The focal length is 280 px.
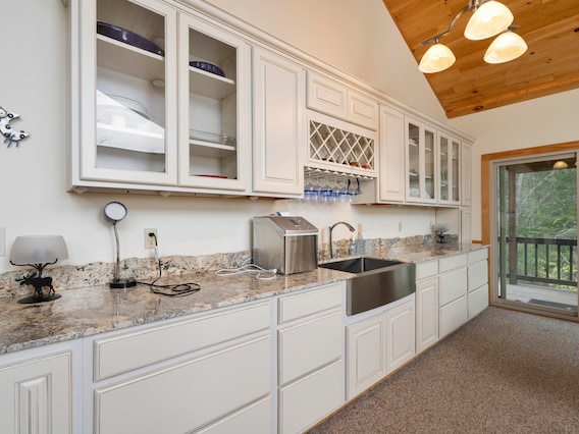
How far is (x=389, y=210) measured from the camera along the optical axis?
10.6ft

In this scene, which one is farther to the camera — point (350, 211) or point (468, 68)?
point (468, 68)

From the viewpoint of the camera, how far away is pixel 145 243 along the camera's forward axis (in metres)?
1.53

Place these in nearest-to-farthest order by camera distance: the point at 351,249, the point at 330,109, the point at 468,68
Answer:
the point at 330,109 → the point at 351,249 → the point at 468,68

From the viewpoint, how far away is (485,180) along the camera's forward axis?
394 centimetres

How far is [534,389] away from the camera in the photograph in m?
2.04

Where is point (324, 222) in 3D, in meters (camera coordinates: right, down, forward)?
(0.31, 0.05, 2.50)

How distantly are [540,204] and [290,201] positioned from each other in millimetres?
3412

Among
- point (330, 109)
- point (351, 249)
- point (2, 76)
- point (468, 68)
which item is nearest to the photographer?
point (2, 76)

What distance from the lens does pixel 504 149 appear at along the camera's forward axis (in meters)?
3.82

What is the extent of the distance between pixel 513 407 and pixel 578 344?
61.7 inches

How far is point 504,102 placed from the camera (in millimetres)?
3726

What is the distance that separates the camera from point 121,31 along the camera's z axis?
127 cm

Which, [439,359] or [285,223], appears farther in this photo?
[439,359]

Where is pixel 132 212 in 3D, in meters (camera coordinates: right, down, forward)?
(-0.87, -0.03, 1.50)

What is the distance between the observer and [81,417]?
2.78 feet

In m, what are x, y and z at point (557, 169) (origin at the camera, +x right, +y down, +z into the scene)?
(3.20, -0.57, 3.53)

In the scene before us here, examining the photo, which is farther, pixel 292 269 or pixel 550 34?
pixel 550 34

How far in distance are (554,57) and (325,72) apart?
282 centimetres

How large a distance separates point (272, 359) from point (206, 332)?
41 cm

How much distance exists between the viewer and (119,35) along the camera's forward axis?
1262 millimetres

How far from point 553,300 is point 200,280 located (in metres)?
4.33

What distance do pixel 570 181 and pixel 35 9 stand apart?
16.4 feet
